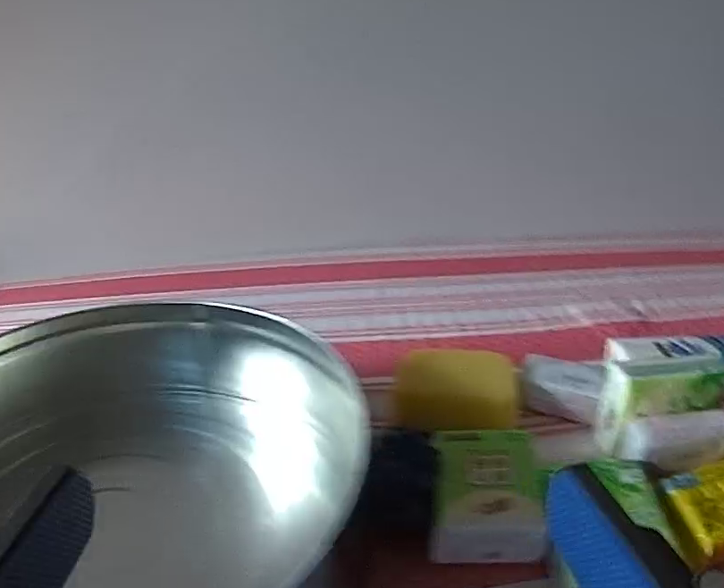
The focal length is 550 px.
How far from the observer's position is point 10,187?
1.638 feet

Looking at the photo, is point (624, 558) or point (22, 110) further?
point (22, 110)

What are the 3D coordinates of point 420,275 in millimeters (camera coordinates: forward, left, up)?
(507, -54, 17)

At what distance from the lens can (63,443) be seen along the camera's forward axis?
273 millimetres

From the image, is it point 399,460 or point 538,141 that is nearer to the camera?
point 399,460

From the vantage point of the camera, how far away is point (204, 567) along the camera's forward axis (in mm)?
204

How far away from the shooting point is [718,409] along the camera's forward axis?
24.1 cm

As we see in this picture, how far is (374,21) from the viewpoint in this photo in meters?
0.489

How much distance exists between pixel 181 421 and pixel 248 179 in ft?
1.005

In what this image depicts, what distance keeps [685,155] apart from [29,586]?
2.391 ft

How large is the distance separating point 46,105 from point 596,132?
59.5 cm

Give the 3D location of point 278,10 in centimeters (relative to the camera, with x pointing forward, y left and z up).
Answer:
(47.3, 7.6, 27.4)

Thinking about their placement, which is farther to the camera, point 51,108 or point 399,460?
point 51,108

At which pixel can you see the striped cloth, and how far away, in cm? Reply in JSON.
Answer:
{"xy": [514, 293], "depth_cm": 46.7}

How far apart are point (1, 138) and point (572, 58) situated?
2.035 feet

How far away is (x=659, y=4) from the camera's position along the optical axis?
509mm

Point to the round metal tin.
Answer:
(94,508)

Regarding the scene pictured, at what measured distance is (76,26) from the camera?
0.447m

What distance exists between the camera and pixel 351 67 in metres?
0.505
